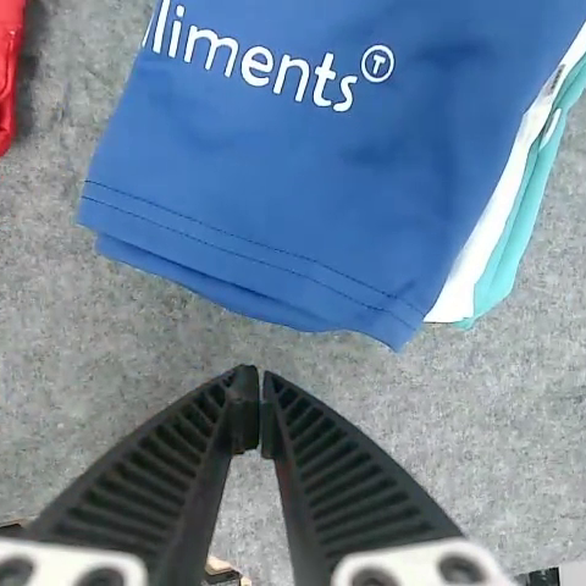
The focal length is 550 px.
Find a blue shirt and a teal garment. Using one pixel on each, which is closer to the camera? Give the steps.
Blue shirt: pixel (358, 160), depth ≈ 20.4 cm
Teal garment: pixel (529, 183), depth ≈ 23.5 cm
Comparison: 20.4 < 23.5
Answer: blue shirt
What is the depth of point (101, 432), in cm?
26.2
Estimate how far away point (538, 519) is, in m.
0.306
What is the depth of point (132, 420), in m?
0.264
